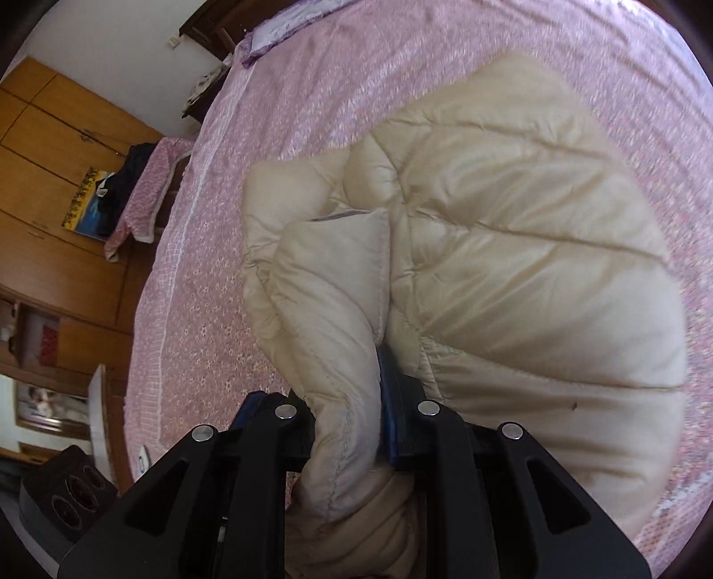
[request] Tell me how far into the scene pixel (150,165) sits, measured from the camera. I need it in centimeters. Leave out the unit.
[reply] 106.0
[request] Does pixel (205,492) fall at a range of less than 10 cm from the camera? (Y/N)
[reply] Y.
[request] From this vantage point, how far off is pixel (120,280) in centimeters? Leave out the unit.
[reply] 128.3
[request] Find the depth of pixel (260,401). I need it in centimeters. Leave out the unit.
[reply] 8.6
[request] What is the depth value of pixel (559,405) in centimeters? Leave out the unit.
[reply] 9.0
[request] Is the distance from the camera to pixel (534,230) smaller than the distance from the camera to pixel (137,217)? (Y/N)
[reply] Y.
